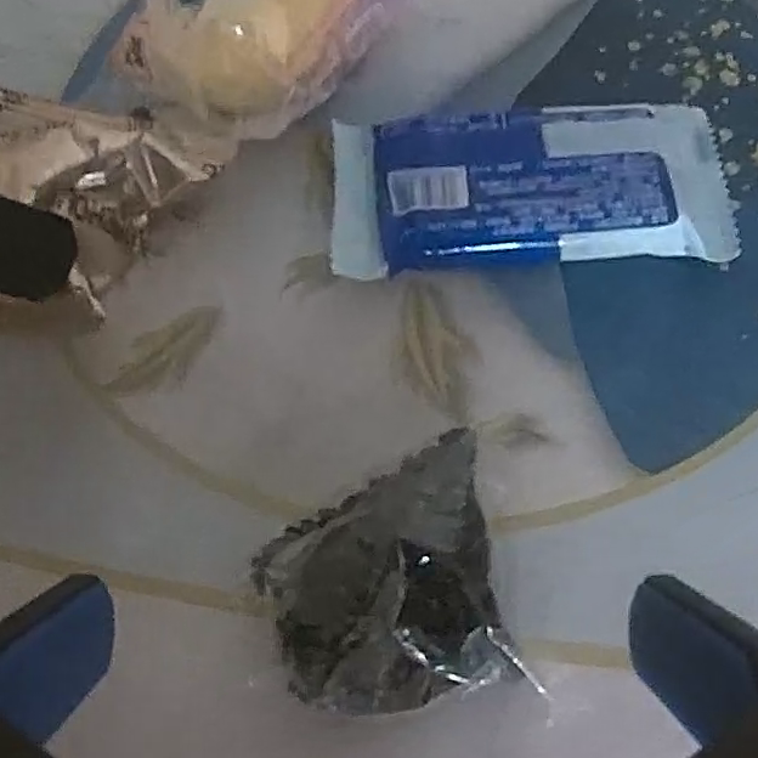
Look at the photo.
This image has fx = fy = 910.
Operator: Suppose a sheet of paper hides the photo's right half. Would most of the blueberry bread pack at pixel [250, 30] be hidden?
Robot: No.
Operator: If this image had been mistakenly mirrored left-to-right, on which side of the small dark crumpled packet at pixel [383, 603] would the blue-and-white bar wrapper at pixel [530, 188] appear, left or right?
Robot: Left.
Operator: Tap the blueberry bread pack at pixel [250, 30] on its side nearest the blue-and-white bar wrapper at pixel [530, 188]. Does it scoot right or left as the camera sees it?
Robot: Left.
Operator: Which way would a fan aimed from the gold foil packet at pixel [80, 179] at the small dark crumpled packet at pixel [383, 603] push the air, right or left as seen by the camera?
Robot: Right.
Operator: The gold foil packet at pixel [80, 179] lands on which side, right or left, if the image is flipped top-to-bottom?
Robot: Left.
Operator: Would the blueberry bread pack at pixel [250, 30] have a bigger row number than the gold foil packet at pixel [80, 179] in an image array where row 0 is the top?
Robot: No.
